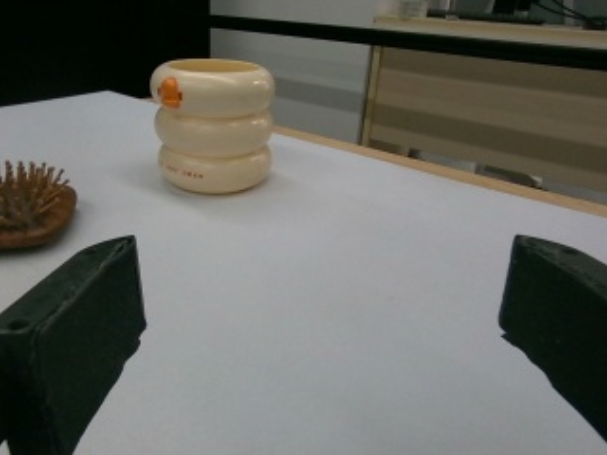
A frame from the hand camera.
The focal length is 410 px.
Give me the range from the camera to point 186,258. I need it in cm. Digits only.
26.4
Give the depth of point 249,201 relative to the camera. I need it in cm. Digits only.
34.6
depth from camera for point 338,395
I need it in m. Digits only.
0.180
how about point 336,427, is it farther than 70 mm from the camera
Yes
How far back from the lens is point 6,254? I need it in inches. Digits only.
9.9
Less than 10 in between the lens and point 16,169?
No
